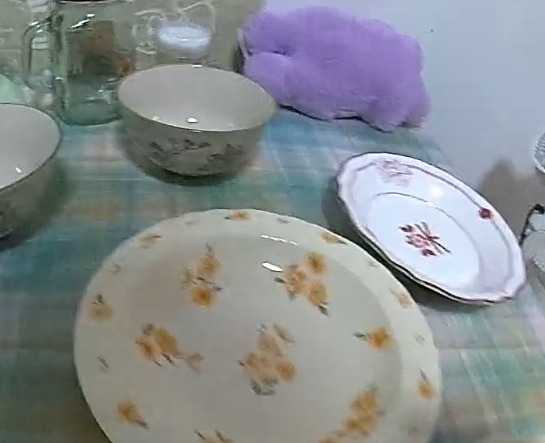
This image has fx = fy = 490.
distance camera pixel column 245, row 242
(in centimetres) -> 32.5 centimetres
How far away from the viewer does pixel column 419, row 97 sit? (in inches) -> 22.4 inches
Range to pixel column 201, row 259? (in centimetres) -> 31.0 centimetres
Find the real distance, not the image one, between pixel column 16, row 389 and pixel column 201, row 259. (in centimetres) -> 14.0 centimetres
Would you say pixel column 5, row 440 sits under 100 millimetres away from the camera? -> No
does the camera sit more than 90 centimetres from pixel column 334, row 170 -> No
